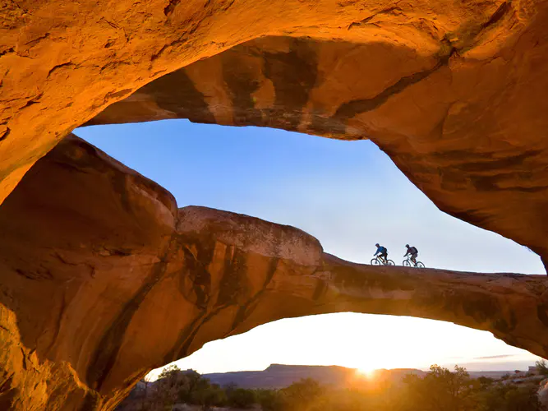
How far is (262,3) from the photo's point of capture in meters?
2.13

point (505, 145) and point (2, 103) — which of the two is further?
point (505, 145)

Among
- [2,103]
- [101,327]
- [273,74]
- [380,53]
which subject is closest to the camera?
[2,103]

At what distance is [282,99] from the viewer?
5296 mm

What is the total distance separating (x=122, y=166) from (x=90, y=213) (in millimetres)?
922

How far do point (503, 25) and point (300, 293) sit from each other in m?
6.39

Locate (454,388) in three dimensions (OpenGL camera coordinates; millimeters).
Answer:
(7480, -7555, -14709)

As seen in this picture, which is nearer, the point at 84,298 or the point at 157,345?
the point at 84,298

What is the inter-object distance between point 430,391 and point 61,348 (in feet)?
48.4

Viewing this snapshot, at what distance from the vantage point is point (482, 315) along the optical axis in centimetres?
842

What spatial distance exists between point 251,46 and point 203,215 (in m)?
4.11

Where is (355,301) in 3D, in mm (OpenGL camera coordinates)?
(1893, -2218, -8349)

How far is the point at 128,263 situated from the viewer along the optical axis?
6506mm

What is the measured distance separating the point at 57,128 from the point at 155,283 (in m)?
5.25

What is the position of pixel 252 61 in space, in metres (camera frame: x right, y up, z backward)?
(-0.26, 1.80, -4.55)

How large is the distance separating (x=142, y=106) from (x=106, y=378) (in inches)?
187

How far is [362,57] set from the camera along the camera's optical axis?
162 inches

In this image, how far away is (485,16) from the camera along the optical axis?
278 centimetres

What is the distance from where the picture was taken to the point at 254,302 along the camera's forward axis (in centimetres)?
806

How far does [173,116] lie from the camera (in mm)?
6143

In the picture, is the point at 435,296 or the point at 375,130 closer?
the point at 375,130

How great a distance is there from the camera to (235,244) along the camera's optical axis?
764 cm

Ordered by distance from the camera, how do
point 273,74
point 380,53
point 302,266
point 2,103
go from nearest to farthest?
1. point 2,103
2. point 380,53
3. point 273,74
4. point 302,266
